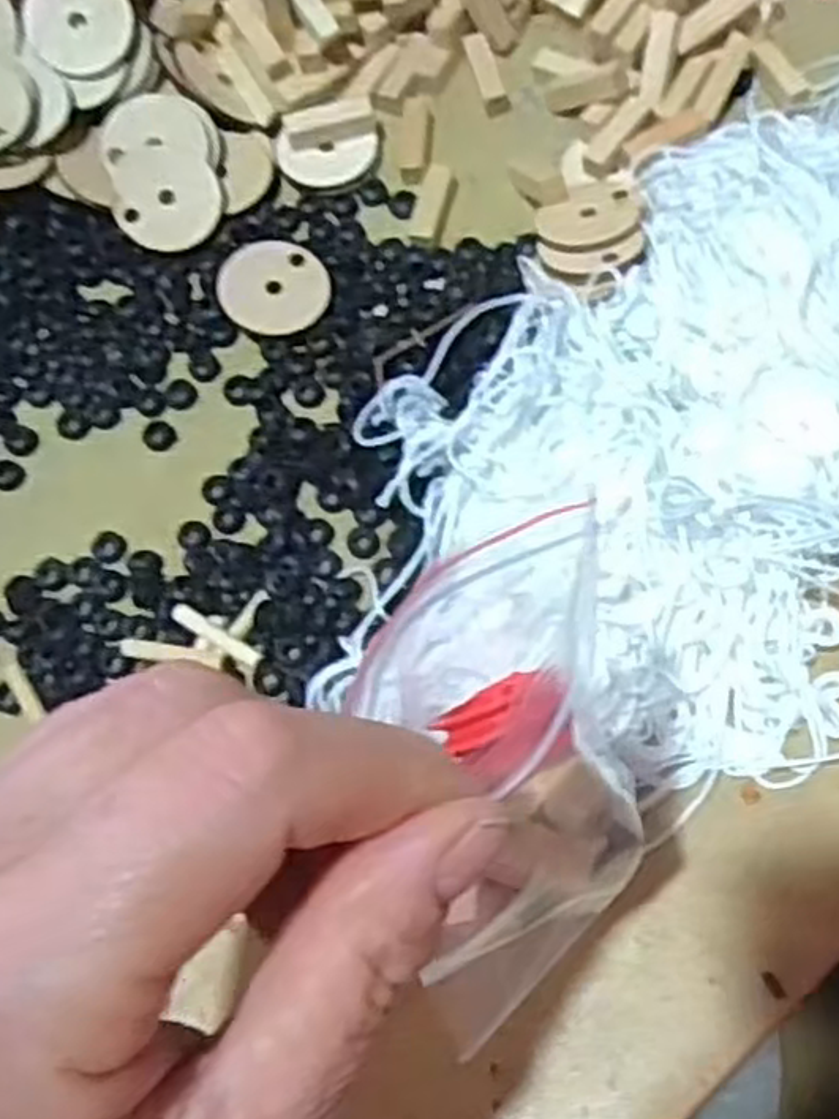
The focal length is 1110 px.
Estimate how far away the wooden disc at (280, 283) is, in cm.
36.1
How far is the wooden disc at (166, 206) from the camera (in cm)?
36.5
